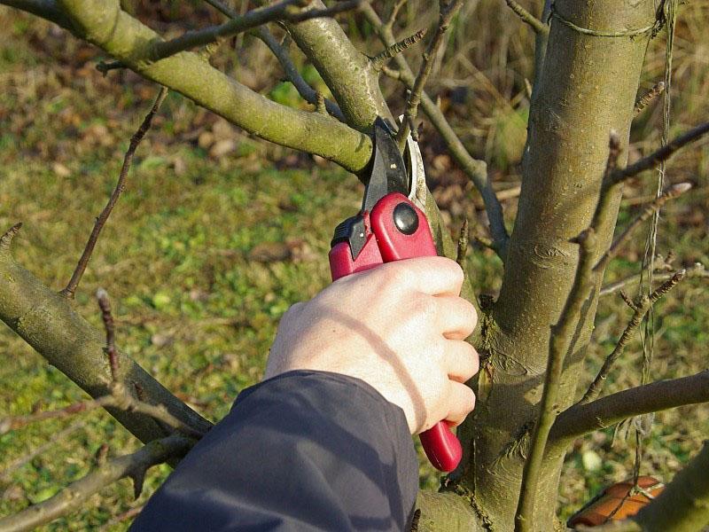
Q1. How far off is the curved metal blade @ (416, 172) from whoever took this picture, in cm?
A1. 67.2 centimetres

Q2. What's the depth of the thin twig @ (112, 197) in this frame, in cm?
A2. 64.4 centimetres

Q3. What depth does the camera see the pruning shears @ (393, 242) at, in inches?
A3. 25.2 inches

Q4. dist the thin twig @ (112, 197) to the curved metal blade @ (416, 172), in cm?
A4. 16.9 centimetres

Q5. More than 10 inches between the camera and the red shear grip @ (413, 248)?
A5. yes

